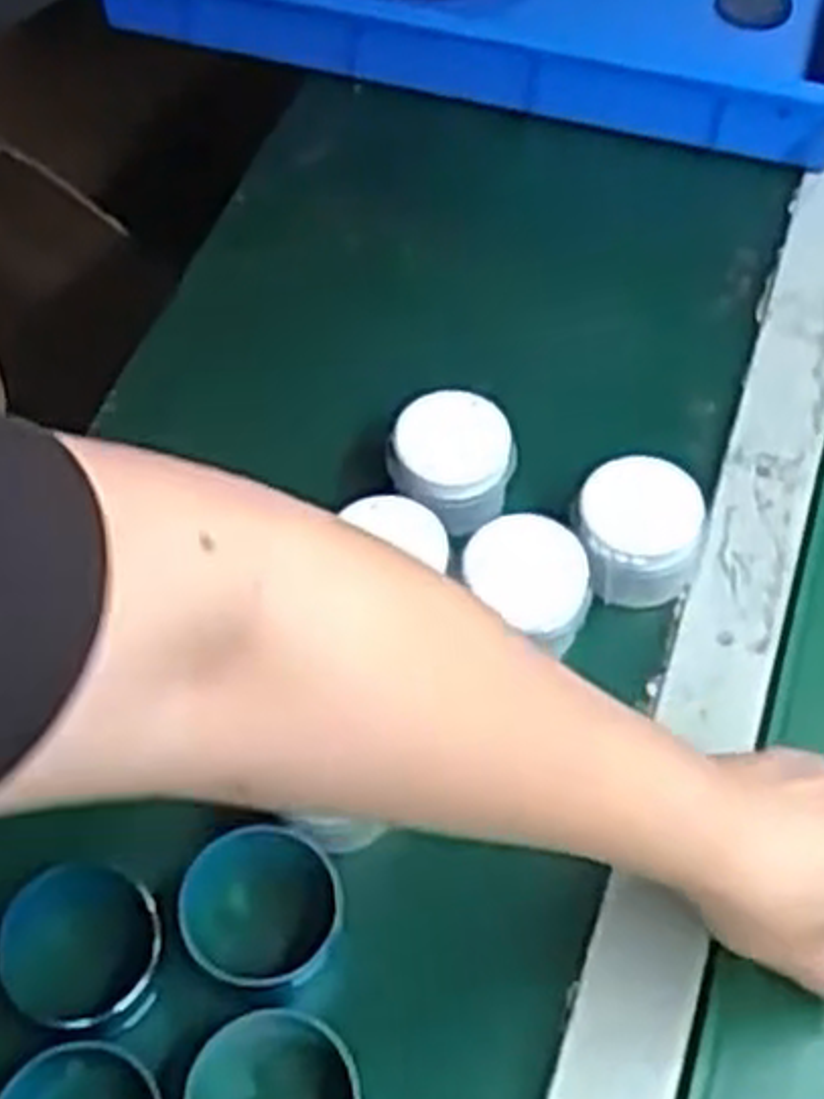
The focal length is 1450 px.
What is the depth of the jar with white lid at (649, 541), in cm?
75.1
